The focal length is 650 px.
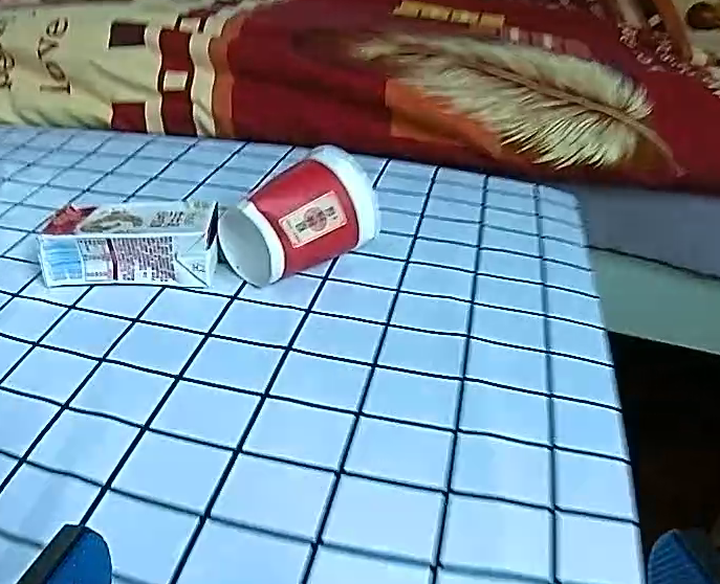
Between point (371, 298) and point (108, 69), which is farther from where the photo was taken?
point (108, 69)

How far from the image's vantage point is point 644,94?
584 mm

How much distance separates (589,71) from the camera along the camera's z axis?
1.977ft

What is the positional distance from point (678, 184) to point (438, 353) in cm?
38.3

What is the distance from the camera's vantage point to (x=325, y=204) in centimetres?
37.8

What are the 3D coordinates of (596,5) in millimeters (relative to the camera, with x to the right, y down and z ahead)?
(522, -653, 1275)

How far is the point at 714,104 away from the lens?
57.5 cm

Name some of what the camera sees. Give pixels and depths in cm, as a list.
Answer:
- red paper cup [306,217]: 37.1 cm
- bed [477,75]: 60.0 cm
- small drink carton [131,245]: 36.1 cm
- checked tablecloth [215,442]: 27.1 cm

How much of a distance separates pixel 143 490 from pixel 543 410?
7.48 inches

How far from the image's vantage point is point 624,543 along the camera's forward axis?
23.3 cm

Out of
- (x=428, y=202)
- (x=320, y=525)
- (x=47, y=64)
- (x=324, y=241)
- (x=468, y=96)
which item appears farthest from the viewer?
(x=47, y=64)

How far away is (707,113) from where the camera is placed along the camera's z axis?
0.570 m

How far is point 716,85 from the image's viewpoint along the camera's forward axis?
59.7 centimetres

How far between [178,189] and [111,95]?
0.724 ft

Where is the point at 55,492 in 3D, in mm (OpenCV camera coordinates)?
(-128, 81, 237)

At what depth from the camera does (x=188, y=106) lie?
0.623 metres

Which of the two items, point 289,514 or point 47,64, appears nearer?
point 289,514

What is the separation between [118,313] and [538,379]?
23.5 cm
